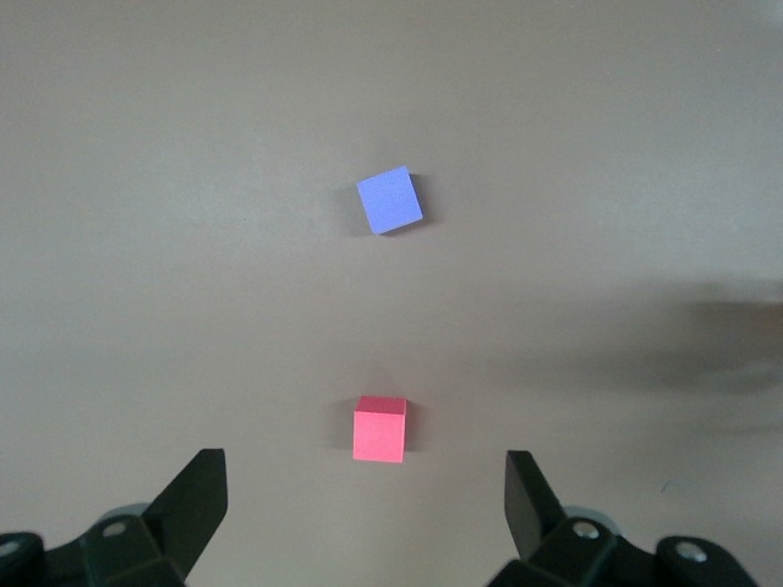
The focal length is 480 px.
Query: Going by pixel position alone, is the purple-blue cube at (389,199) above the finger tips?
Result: yes
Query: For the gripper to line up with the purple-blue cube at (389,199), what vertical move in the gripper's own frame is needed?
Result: 14.1 centimetres up
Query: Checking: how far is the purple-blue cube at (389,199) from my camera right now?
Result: approx. 53.9 centimetres
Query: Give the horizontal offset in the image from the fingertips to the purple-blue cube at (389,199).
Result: 0.3 centimetres to the right
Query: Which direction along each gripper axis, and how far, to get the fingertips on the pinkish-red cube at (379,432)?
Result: 0.9 centimetres to the left; 13.5 centimetres down; 40.0 centimetres forward
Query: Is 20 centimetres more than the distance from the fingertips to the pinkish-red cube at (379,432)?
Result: no
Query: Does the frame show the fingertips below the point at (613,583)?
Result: no
